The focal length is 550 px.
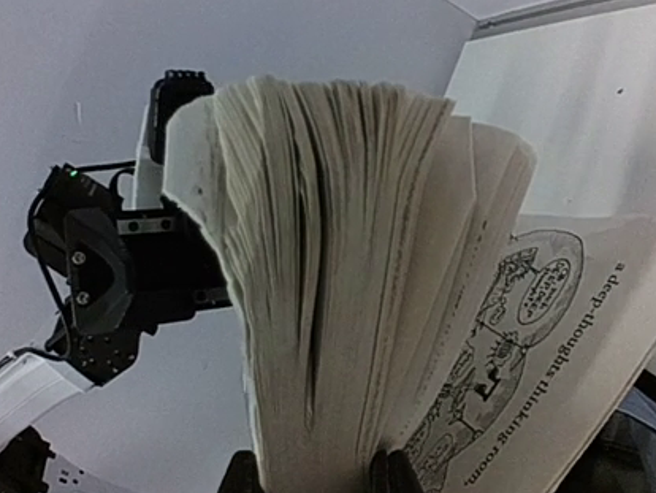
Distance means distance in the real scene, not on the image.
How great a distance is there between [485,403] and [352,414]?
0.049m

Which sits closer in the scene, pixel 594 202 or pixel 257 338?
pixel 257 338

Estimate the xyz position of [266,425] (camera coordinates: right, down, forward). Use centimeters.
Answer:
(-1.0, 2.9, 8.4)

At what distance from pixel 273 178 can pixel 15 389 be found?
0.429 meters

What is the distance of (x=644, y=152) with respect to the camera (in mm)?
402

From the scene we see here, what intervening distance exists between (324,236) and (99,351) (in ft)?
1.180

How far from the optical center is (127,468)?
750 mm

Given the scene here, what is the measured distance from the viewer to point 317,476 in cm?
8.7

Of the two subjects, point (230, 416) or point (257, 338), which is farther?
point (230, 416)

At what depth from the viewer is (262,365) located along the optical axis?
0.084 meters

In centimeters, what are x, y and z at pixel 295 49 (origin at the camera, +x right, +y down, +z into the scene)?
(-4.5, -26.6, 70.9)

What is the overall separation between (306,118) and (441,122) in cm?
2.3

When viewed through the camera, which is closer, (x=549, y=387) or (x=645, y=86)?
(x=549, y=387)

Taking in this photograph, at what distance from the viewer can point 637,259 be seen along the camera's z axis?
0.117 m

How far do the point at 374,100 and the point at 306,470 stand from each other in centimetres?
6.2

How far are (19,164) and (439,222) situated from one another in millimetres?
684

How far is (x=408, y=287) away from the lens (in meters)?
0.089

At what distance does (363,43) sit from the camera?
0.736 m

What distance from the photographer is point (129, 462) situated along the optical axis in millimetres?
748

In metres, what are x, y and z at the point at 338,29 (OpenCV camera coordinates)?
(0.014, -0.303, 0.721)

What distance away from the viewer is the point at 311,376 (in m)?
0.087

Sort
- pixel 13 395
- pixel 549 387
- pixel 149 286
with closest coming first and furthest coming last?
pixel 549 387 < pixel 149 286 < pixel 13 395

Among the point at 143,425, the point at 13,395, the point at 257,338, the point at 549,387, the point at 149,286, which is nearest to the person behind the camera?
the point at 257,338
